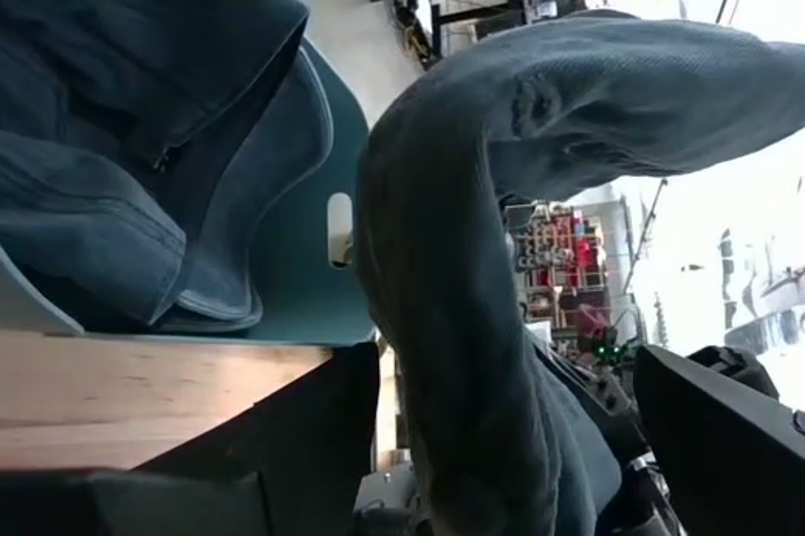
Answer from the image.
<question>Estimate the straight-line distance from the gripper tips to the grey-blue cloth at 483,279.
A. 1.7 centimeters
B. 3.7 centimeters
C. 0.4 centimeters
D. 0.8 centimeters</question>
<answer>B</answer>
